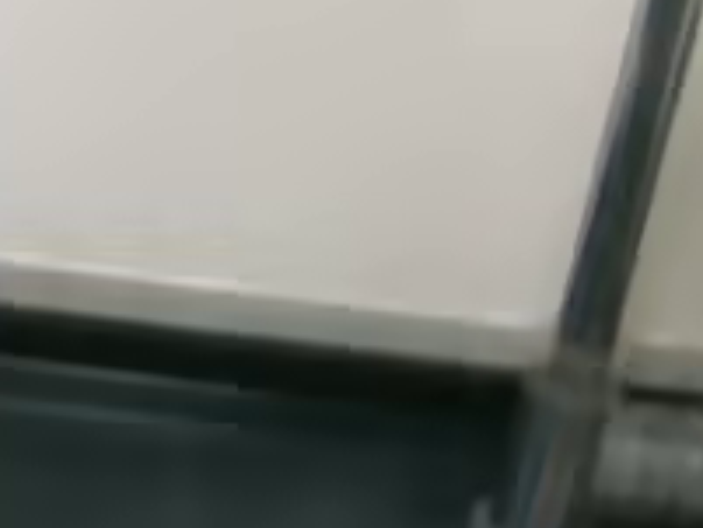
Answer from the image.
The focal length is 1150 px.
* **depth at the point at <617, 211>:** 42 cm
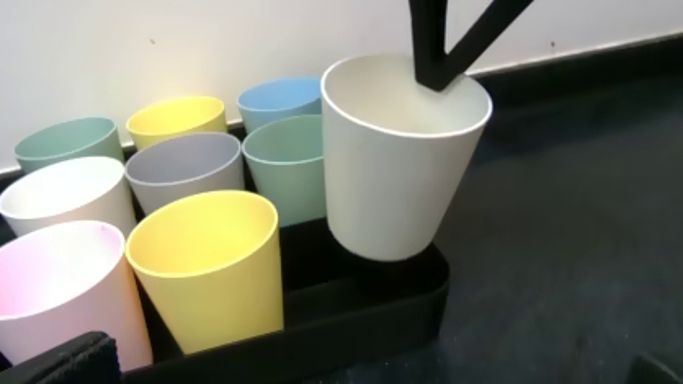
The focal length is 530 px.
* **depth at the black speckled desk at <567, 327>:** 29 cm
